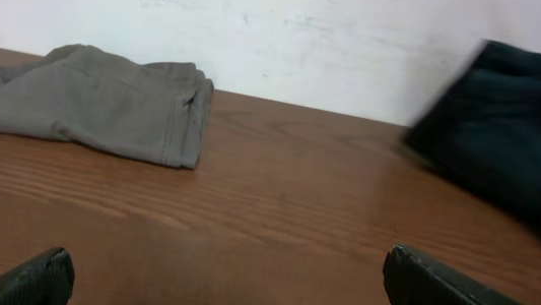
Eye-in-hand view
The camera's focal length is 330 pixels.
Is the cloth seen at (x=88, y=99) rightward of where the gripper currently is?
no

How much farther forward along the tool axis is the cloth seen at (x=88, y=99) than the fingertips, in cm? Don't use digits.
thirty-four centimetres

